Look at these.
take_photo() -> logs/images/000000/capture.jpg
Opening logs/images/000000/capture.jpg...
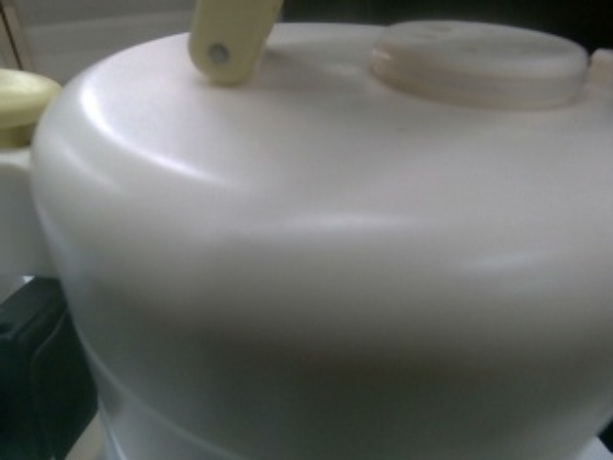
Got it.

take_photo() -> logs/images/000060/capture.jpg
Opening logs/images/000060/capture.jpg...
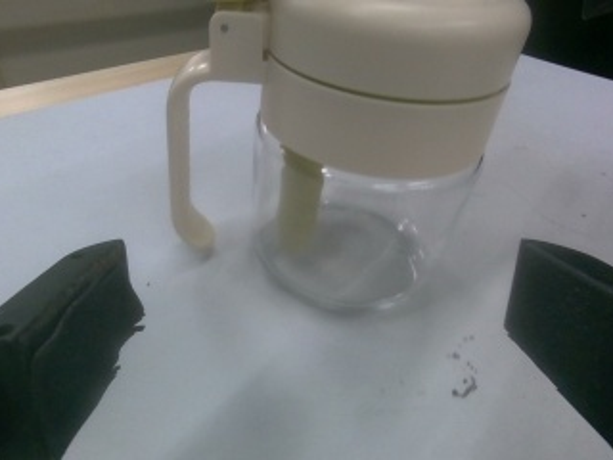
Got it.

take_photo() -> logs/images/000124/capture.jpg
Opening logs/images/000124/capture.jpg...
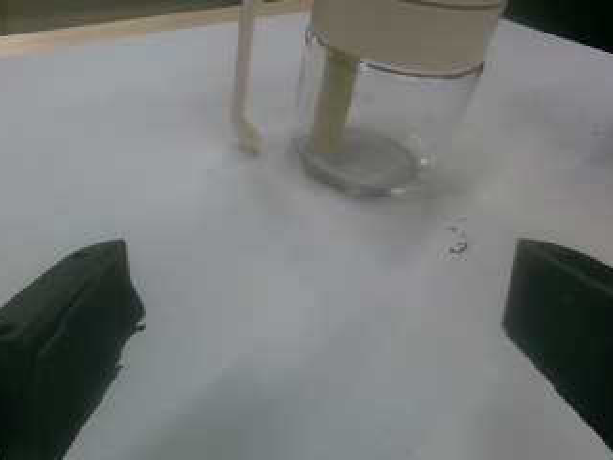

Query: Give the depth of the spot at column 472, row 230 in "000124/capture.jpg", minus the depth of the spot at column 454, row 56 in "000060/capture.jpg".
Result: 10.7 cm
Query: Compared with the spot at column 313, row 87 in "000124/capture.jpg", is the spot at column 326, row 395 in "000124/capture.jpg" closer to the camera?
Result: Yes
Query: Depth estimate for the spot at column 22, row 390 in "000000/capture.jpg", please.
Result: 5.1 cm
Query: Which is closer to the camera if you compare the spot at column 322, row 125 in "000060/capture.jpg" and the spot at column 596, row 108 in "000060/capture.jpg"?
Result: The spot at column 322, row 125 in "000060/capture.jpg"
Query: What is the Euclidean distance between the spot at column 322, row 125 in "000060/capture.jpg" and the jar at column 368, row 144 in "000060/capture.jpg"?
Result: 1.5 cm
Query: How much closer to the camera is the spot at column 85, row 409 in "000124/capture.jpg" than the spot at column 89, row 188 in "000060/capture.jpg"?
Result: 14.7 cm
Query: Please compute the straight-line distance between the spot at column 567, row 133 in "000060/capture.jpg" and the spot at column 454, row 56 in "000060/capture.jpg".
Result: 28.3 cm
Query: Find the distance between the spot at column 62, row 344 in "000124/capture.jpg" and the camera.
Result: 6.3 cm
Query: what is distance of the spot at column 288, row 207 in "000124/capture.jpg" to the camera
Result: 20.7 cm
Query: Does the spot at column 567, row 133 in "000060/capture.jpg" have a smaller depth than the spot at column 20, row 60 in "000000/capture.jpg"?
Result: Yes
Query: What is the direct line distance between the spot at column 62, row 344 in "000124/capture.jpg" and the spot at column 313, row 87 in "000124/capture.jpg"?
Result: 16.5 cm
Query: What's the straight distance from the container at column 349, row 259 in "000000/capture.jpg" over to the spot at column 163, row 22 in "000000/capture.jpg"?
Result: 149.4 cm
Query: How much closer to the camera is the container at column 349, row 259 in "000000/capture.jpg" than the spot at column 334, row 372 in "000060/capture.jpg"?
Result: 11.7 cm
